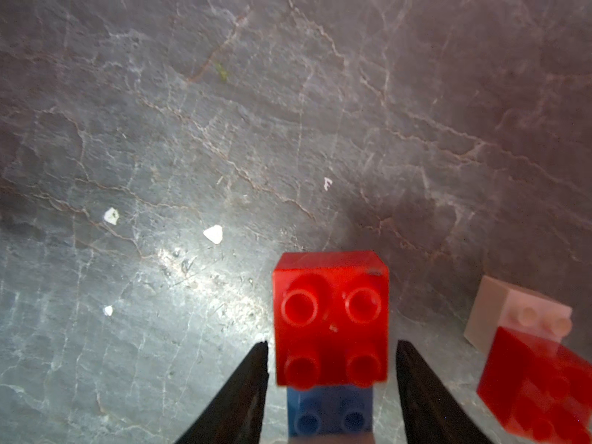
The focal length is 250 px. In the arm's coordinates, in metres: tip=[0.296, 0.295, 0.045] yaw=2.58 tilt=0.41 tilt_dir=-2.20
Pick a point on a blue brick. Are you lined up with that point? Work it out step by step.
Blue brick: pixel (330, 411)
Spot straight below the gripper: (328, 320)
Error right in the picture ≈ 0.000 m
Error up in the picture ≈ -0.013 m
Picture right, in the arm's axes = (cos(yaw), sin(yaw)) = (cos(2.58), sin(2.58)) = (-0.846, 0.533)
Picture up, in the arm's axes = (-sin(yaw), cos(yaw)) = (-0.533, -0.846)
Move = error right × picture right + error up × picture up = 0.000 × (-0.846, 0.533) + (-0.013) × (-0.533, -0.846) = (0.007, 0.011) m
New position = tip + move = (0.296, 0.295) + (0.007, 0.011) = (0.303, 0.306) m
Length of the move = √(0.007² + 0.011²) = 0.013 m
Lined up (within 0.02 m)? 0.013 < 0.02, so yes
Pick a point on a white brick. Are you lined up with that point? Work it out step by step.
White brick: pixel (511, 308)
Spot straight below the gripper: (328, 320)
Error right in the picture ≈ 0.082 m
Error up in the picture ≈ 0.013 m
Picture right, in the arm's axes = (cos(yaw), sin(yaw)) = (cos(2.58), sin(2.58)) = (-0.846, 0.533)
Picture up, in the arm's axes = (-sin(yaw), cos(yaw)) = (-0.533, -0.846)
Move = error right × picture right + error up × picture up = 0.082 × (-0.846, 0.533) + 0.013 × (-0.533, -0.846) = (-0.076, 0.033) m
New position = tip + move = (0.296, 0.295) + (-0.076, 0.033) = (0.220, 0.328) m
Length of the move = √((-0.076)² + 0.033²) = 0.083 m
Lined up (within 0.02 m)? 0.083 ≥ 0.02, so no
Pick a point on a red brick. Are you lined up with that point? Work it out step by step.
Red brick: pixel (330, 319)
Spot straight below the gripper: (328, 320)
Error right in the picture ≈ 0.000 m
Error up in the picture ≈ 0.027 m
Picture right, in the arm's axes = (cos(yaw), sin(yaw)) = (cos(2.58), sin(2.58)) = (-0.846, 0.533)
Picture up, in the arm's axes = (-sin(yaw), cos(yaw)) = (-0.533, -0.846)
Move = error right × picture right + error up × picture up = 0.000 × (-0.846, 0.533) + 0.027 × (-0.533, -0.846) = (-0.014, -0.023) m
New position = tip + move = (0.296, 0.295) + (-0.014, -0.023) = (0.282, 0.272) m
Length of the move = √((-0.014)² + (-0.023)²) = 0.027 m
Lined up (within 0.02 m)? 0.027 ≥ 0.02, so no
